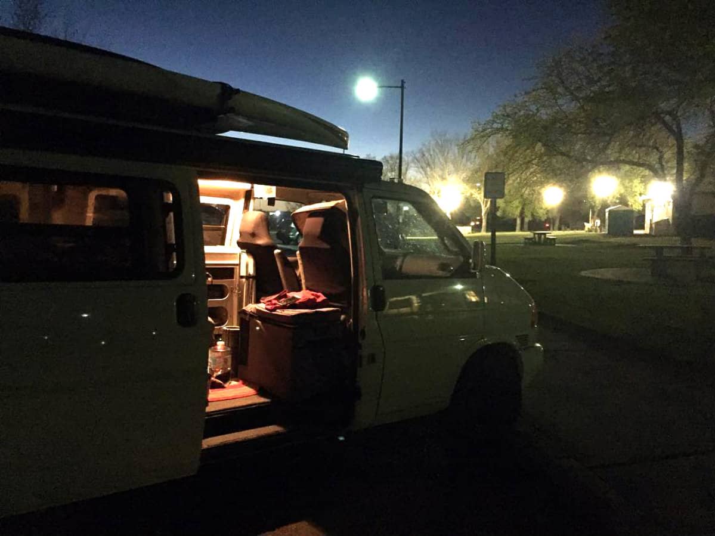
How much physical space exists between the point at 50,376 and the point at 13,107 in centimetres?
124

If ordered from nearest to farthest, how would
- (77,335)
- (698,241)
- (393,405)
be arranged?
(77,335)
(393,405)
(698,241)

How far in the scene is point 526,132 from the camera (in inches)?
829

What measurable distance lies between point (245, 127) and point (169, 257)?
132cm

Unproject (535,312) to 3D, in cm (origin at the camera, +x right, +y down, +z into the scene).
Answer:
(158, 40, 527)

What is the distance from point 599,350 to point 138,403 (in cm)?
748

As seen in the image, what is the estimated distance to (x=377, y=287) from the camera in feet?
13.3

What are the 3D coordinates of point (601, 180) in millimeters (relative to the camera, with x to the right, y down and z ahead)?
(13648, -4904, 33180)

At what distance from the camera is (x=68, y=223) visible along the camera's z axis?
2.94 meters

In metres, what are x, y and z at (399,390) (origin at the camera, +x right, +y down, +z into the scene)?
(0.30, 0.88, 4.27)

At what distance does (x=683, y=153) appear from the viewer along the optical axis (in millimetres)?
19385

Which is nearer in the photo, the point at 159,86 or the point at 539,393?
the point at 159,86

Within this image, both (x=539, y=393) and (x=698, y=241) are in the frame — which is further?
(x=698, y=241)

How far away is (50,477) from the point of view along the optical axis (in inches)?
111

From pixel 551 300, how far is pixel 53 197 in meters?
11.6

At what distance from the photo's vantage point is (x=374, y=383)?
4090 mm

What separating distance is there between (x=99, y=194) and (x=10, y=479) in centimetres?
142

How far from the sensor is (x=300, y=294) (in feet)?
15.3

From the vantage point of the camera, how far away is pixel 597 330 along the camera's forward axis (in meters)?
9.83

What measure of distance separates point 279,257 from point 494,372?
2.07 metres

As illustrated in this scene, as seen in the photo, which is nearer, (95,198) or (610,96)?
(95,198)

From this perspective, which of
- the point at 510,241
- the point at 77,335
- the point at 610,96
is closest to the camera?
the point at 77,335

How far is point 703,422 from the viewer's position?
5.76m
